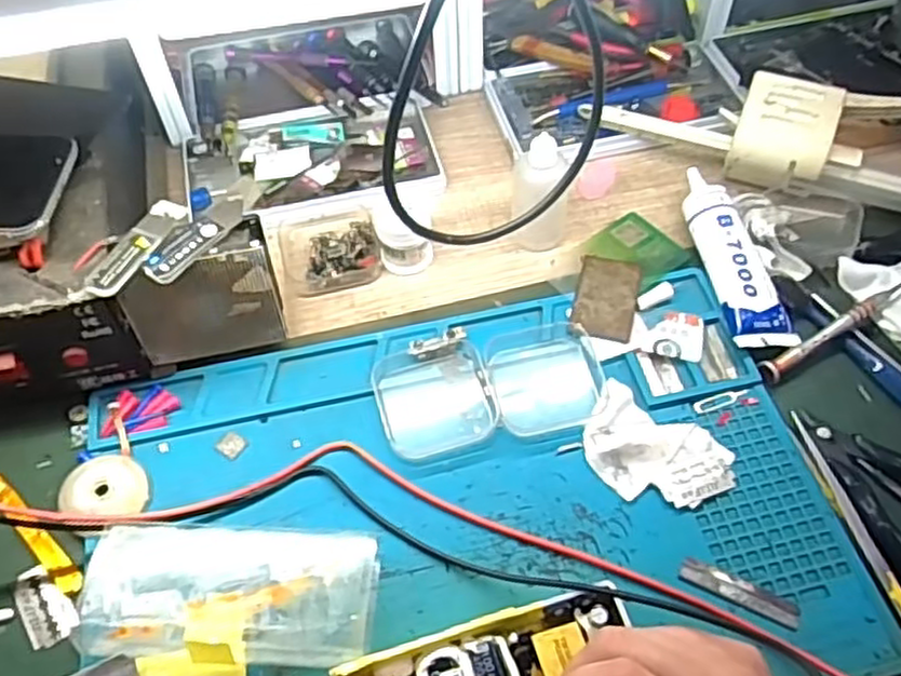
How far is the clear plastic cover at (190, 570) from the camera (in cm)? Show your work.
Endpoints: (81, 591), (374, 605)
Physical size ≈ 14.0 cm
Apparent size = √((374 - 81)² + (605 - 591)²) = 293 px
Focal length ≈ 780 px
Depth = focal length · physical size / apparent size = 780 · 14.0 / 293 = 37.3 cm
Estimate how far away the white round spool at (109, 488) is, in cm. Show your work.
Endpoints: (58, 490), (151, 487)
Physical size ≈ 4.9 cm
Apparent size = √((151 - 58)² + (490 - 487)²) = 93 px
Depth = focal length · physical size / apparent size = 780 · 4.9 / 93 = 41.1 cm
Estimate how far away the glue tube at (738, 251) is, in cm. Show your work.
Endpoints: (689, 167), (773, 346)
Physical size ≈ 12.4 cm
Apparent size = √((773 - 689)² + (346 - 167)²) = 198 px
Depth = focal length · physical size / apparent size = 780 · 12.4 / 198 = 48.8 cm
